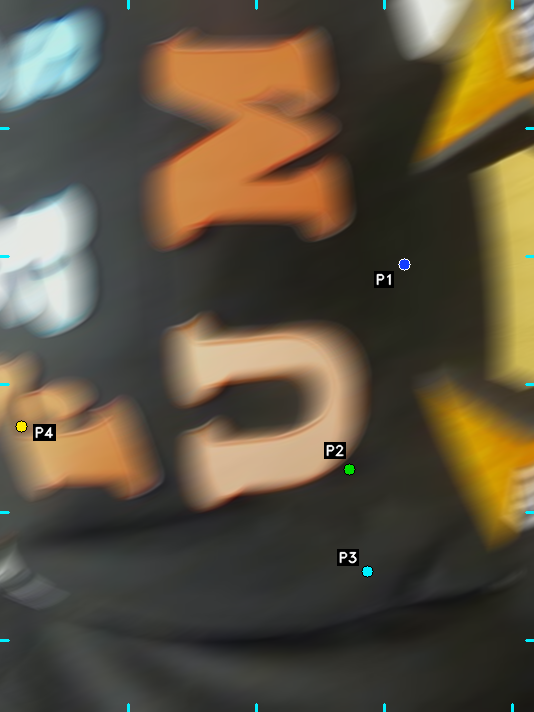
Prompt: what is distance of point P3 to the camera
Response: 24.0 inches.

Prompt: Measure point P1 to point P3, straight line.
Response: 20.8 inches.

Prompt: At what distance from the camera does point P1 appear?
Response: 21.4 inches.

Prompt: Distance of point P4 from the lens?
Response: 22.7 inches.

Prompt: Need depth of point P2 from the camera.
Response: 23.6 inches.

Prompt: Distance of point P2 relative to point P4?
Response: 25.4 inches.

